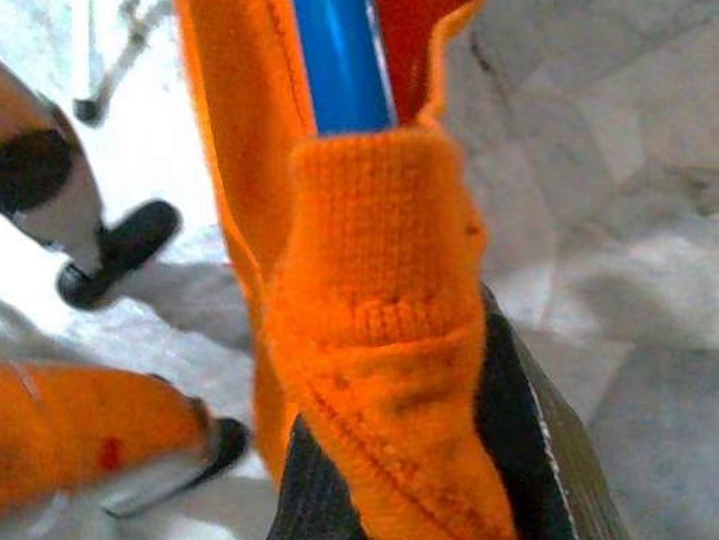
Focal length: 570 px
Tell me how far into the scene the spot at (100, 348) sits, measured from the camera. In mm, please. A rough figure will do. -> around 762 millimetres
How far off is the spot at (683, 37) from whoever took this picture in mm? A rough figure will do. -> around 982 millimetres
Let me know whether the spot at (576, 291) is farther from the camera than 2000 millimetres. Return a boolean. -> false
